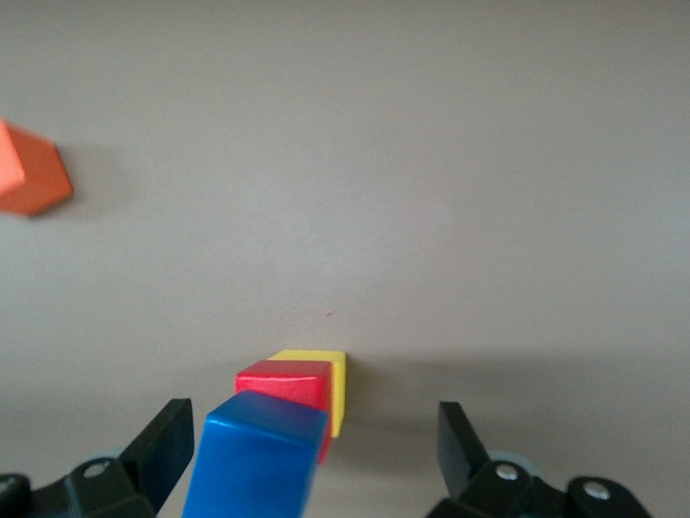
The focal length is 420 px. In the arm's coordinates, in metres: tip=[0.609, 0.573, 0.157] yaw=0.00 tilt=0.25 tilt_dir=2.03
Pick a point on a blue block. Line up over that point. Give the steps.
Blue block: pixel (259, 459)
Where the gripper would land: (355, 359)
Offset right in the image ≈ -0.028 m
Offset up in the image ≈ -0.022 m
Image right, in the arm's axes = (cos(yaw), sin(yaw)) = (cos(0.00), sin(0.00)) = (1.000, 0.000)
Image up, in the arm's axes = (-sin(yaw), cos(yaw)) = (0.000, 1.000)
Move = offset right · image right + offset up · image up = -0.028 · (1.000, 0.000) + (-0.022) · (0.000, 1.000) = (-0.028, -0.022) m
Goal = tip + move = (0.609, 0.573) + (-0.028, -0.022) = (0.581, 0.551) m
Distance to move = √((-0.028)² + (-0.022)²) = 0.036 m
Lined up before the move (within 0.02 m)? 0.036 ≥ 0.02, so no
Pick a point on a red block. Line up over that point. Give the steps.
Red block: pixel (281, 385)
Where the gripper would land: (355, 359)
Offset right in the image ≈ -0.031 m
Offset up in the image ≈ -0.001 m
Image right, in the arm's axes = (cos(yaw), sin(yaw)) = (cos(0.00), sin(0.00)) = (1.000, 0.000)
Image up, in the arm's axes = (-sin(yaw), cos(yaw)) = (0.000, 1.000)
Move = offset right · image right + offset up · image up = -0.031 · (1.000, 0.000) + (-0.001) · (0.000, 1.000) = (-0.031, -0.001) m
Goal = tip + move = (0.609, 0.573) + (-0.031, -0.001) = (0.578, 0.572) m
Distance to move = √((-0.031)² + (-0.001)²) = 0.031 m
Lined up before the move (within 0.02 m)? 0.031 ≥ 0.02, so no
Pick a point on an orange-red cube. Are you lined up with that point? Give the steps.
Orange-red cube: pixel (31, 171)
Where the gripper would land: (355, 359)
Offset right in the image ≈ -0.239 m
Offset up in the image ≈ 0.146 m
Image right, in the arm's axes = (cos(yaw), sin(yaw)) = (cos(0.00), sin(0.00)) = (1.000, 0.000)
Image up, in the arm's axes = (-sin(yaw), cos(yaw)) = (0.000, 1.000)
Move = offset right · image right + offset up · image up = -0.239 · (1.000, 0.000) + 0.146 · (0.000, 1.000) = (-0.239, 0.146) m
Goal = tip + move = (0.609, 0.573) + (-0.239, 0.146) = (0.370, 0.719) m
Distance to move = √((-0.239)² + 0.146²) = 0.280 m
Lined up (within 0.02 m)? 0.280 ≥ 0.02, so no
